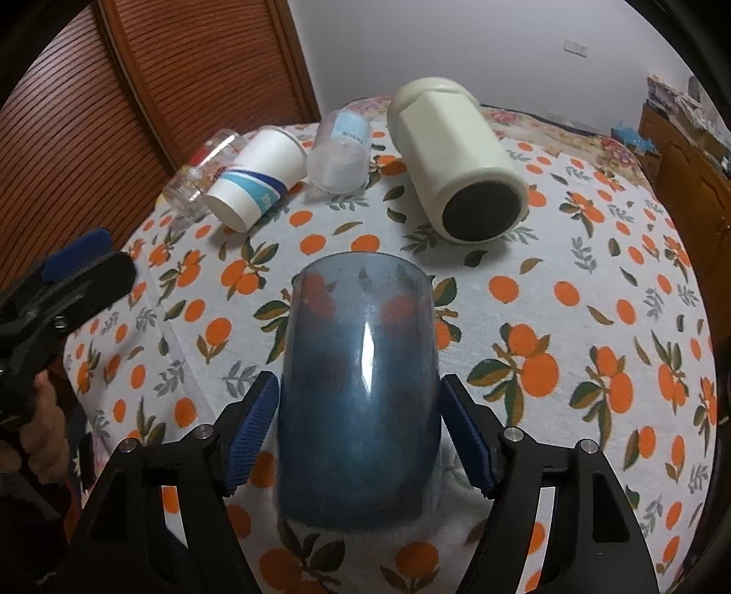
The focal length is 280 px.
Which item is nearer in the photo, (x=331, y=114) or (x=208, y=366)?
(x=208, y=366)

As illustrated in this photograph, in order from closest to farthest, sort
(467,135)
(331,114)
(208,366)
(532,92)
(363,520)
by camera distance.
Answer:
1. (363,520)
2. (467,135)
3. (208,366)
4. (331,114)
5. (532,92)

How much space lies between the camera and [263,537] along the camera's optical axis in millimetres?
103

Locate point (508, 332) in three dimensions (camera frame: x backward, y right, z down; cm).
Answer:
(-14.5, 8.7, 1.7)

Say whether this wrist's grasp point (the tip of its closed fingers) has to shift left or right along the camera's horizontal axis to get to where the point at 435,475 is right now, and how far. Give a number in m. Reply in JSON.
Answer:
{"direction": "right", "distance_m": 0.027}

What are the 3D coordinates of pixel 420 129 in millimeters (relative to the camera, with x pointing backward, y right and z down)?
(-164, 43, -119)

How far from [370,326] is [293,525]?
0.361 ft

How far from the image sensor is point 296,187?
0.851 ft

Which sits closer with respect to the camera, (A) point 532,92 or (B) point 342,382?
(B) point 342,382

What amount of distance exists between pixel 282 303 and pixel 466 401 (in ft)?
0.433

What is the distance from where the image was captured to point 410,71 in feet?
4.799

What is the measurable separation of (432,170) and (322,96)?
2398 millimetres

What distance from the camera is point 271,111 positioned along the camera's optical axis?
0.894 m

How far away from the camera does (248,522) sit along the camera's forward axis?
10.8 centimetres

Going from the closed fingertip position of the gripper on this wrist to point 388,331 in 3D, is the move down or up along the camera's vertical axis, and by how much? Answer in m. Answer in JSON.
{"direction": "up", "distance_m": 0.027}

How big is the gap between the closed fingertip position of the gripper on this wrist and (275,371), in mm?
57

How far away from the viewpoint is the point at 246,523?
0.108 meters

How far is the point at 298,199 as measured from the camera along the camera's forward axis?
24.7 cm

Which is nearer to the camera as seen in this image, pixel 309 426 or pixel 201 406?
pixel 309 426

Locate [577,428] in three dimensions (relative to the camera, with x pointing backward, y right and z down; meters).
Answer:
(-0.106, 0.119, 0.068)

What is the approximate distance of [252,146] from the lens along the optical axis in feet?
0.686

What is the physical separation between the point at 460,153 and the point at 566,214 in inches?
5.29

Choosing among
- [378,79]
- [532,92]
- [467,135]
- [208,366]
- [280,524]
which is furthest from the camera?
[378,79]

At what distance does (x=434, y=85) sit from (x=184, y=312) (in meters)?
0.273

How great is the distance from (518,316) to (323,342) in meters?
0.120

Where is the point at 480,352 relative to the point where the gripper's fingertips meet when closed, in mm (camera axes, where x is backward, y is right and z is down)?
(-13, 66, -10)

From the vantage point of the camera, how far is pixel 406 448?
82mm
